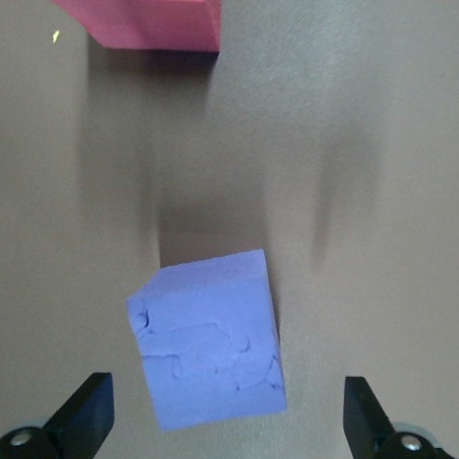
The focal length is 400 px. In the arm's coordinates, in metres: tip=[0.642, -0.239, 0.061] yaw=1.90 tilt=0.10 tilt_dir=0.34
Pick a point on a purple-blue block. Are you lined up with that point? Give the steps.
Purple-blue block: pixel (202, 319)
Going straight down, the gripper lands at: (230, 388)
Offset right in the picture ≈ -0.010 m
Offset up in the picture ≈ 0.032 m
Picture right, in the arm's axes = (cos(yaw), sin(yaw)) = (cos(1.90), sin(1.90)) = (-0.323, 0.946)
Picture up, in the arm's axes = (-sin(yaw), cos(yaw)) = (-0.946, -0.323)
Move = offset right * picture right + offset up * picture up = -0.010 * (-0.323, 0.946) + 0.032 * (-0.946, -0.323) = (-0.027, -0.020) m
Target = tip + move = (0.642, -0.239) + (-0.027, -0.020) = (0.615, -0.259) m
Length of the move = sqrt((-0.027)^2 + (-0.020)^2) = 0.034 m
Lined up (within 0.02 m)? 0.034 >= 0.02, so no
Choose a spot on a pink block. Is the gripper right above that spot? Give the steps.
Pink block: pixel (121, 24)
Going straight down, the gripper lands at: (230, 388)
Offset right in the picture ≈ -0.043 m
Offset up in the picture ≈ 0.155 m
Picture right, in the arm's axes = (cos(yaw), sin(yaw)) = (cos(1.90), sin(1.90)) = (-0.323, 0.946)
Picture up, in the arm's axes = (-sin(yaw), cos(yaw)) = (-0.946, -0.323)
Move = offset right * picture right + offset up * picture up = -0.043 * (-0.323, 0.946) + 0.155 * (-0.946, -0.323) = (-0.133, -0.091) m
Target = tip + move = (0.642, -0.239) + (-0.133, -0.091) = (0.509, -0.330) m
Length of the move = sqrt((-0.133)^2 + (-0.091)^2) = 0.161 m
Lined up (within 0.02 m)? 0.161 >= 0.02, so no
